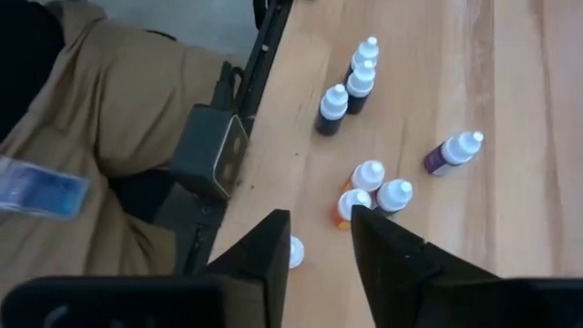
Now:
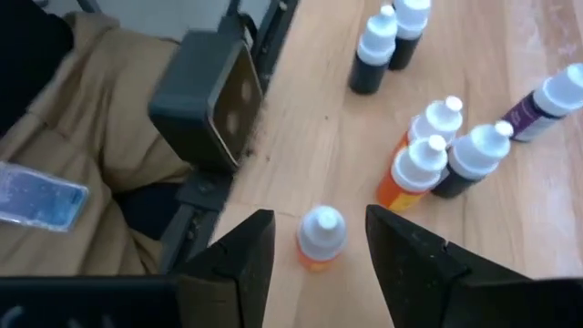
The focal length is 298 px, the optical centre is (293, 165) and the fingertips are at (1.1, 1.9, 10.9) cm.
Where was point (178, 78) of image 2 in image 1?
[190, 148]
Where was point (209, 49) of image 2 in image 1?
[212, 124]
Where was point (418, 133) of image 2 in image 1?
[356, 180]
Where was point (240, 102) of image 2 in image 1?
[233, 155]
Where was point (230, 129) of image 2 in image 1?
[225, 176]
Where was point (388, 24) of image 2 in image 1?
[341, 96]
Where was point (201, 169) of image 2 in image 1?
[203, 197]
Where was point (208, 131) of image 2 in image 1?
[211, 184]
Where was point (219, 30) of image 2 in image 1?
[215, 99]
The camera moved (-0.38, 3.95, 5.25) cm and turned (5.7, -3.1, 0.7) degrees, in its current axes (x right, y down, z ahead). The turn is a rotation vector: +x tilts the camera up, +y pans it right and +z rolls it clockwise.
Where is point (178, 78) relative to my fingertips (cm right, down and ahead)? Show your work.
Match in image 1: (190, 148)
Lens distortion: small
Corrected for the turn = (190, 148) rotated by (-5.7, 3.1, -0.7) degrees = (208, 179)
Shift in y = 179 - 78 = 101 px
Pixels from centre = 179 - 165 = 14 px
Depth = (focal length * move down - pixels from centre * move ahead) / shift = (298 * 3.95 - 14 * 5.25) / 101 = (1177.1 - 73.5) / 101 = 1103.6 / 101 = 10.9 cm
Right of the camera = (x - centre x) * depth / focal length = (178 - 293) * 10.9 / 298 = -4.2 cm
Down from the camera = (y - centre y) * depth / focal length = (78 - 165) * 10.9 / 298 = -3.2 cm
Offset = (right, down, depth) - fingertips = (-4.2, -3.2, 10.9) - (1.1, 1.9, 10.9) = (-5.3, -5.1, 0.0) cm
If I closed now, would that point be between the fingertips? no
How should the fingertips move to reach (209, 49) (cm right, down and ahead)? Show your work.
Match in image 1: (212, 124)
Lens distortion: small
Corrected for the turn = (212, 124) rotated by (-5.7, 3.1, -0.7) degrees = (229, 155)
Shift in y = 155 - 49 = 106 px
Pixels from centre = 155 - 165 = -10 px
Depth = (focal length * move down - pixels from centre * move ahead) / shift = (298 * 3.95 - (-10) * 5.25) / 106 = (1177.1 - (-52.5)) / 106 = 1229.6 / 106 = 11.6 cm
Right of the camera = (x - centre x) * depth / focal length = (209 - 293) * 11.6 / 298 = -3.3 cm
Down from the camera = (y - centre y) * depth / focal length = (49 - 165) * 11.6 / 298 = -4.5 cm
Offset = (right, down, depth) - fingertips = (-3.3, -4.5, 11.6) - (1.1, 1.9, 10.9) = (-4.4, -6.4, 0.7) cm
If I closed now, would that point be between the fingertips? no
